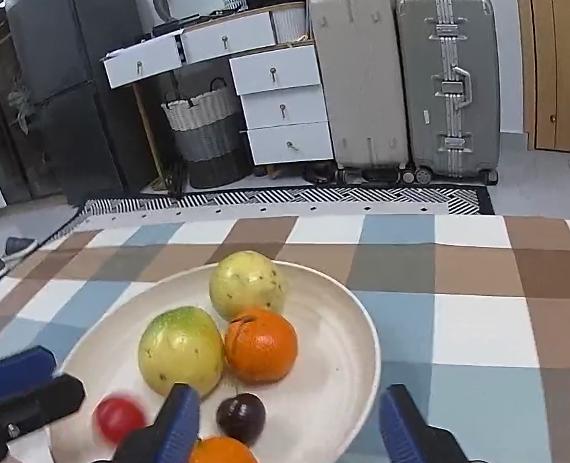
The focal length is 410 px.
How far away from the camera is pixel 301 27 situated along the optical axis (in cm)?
149.4

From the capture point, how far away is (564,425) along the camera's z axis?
0.160 meters

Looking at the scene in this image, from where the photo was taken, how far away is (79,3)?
160.0 centimetres

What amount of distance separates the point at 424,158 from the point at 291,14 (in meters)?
0.792

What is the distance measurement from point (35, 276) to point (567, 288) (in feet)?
1.853

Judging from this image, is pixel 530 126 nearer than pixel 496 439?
No

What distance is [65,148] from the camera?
6.731 ft

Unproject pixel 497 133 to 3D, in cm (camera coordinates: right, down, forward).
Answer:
(81.9, -41.2, 140.2)

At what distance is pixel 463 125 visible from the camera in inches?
56.53

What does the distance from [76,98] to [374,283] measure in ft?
6.820

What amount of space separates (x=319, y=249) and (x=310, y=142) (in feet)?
4.681

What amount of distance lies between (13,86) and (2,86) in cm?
12.1

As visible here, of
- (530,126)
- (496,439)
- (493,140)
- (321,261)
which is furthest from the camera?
(530,126)

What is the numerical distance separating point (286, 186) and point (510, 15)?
4.606ft

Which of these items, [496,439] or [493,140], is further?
[493,140]

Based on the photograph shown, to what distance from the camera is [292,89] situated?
1.620 m

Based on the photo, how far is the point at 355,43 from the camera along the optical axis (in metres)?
1.414

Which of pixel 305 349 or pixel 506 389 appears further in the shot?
pixel 305 349

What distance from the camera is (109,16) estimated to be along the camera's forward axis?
70.07 inches

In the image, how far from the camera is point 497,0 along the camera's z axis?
4.974 ft

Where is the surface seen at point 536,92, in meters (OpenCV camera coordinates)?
(1.250, -0.755, 1.686)

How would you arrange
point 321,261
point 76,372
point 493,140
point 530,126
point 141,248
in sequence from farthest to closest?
point 530,126 > point 493,140 > point 141,248 > point 321,261 > point 76,372

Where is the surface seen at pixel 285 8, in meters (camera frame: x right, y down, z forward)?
(-0.002, -0.903, 1.453)
